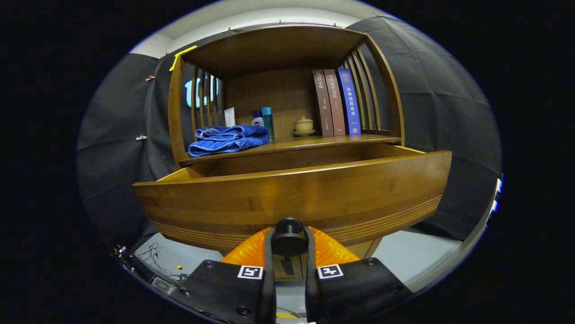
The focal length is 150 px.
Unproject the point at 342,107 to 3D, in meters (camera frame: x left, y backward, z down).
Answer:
(-0.166, -0.416, -0.224)

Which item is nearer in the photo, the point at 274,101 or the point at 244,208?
the point at 244,208

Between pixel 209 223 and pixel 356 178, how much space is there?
0.603ft

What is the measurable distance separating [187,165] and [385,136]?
0.498m

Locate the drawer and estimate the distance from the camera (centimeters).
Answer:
[291, 198], 14.5 centimeters

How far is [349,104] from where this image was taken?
396mm

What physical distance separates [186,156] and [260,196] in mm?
292

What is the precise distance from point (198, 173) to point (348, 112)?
1.547 feet

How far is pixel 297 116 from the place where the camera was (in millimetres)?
584

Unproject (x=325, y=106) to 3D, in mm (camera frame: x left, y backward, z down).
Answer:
(-108, -421, -222)

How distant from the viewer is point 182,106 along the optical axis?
0.772 metres

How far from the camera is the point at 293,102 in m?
0.565

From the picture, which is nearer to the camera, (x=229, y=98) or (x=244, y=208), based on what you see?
(x=244, y=208)

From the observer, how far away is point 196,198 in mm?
143

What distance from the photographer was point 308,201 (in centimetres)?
14.6

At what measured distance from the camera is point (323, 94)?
0.406m

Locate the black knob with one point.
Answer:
(289, 236)

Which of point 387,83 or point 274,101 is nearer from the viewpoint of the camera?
point 387,83

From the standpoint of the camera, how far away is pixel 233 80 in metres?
0.524
